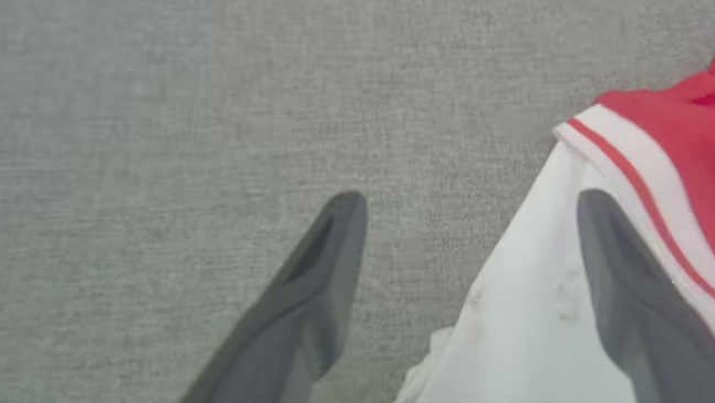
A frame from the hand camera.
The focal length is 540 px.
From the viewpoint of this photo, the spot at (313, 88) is 196 mm away.
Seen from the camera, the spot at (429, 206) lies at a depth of 171 mm.
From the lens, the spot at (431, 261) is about 165 mm away.
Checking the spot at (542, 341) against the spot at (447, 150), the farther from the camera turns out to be the spot at (447, 150).
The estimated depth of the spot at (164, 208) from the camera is 184 mm.
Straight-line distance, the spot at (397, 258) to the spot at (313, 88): 69 mm.
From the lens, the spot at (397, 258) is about 167 mm away.
